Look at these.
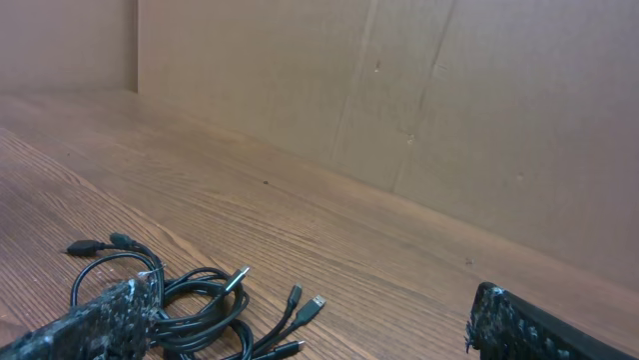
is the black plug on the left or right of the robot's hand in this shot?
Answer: Left.
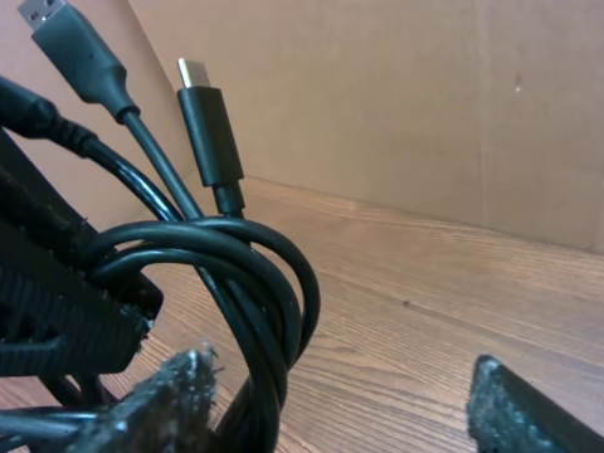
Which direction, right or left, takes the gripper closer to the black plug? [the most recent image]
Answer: Left.
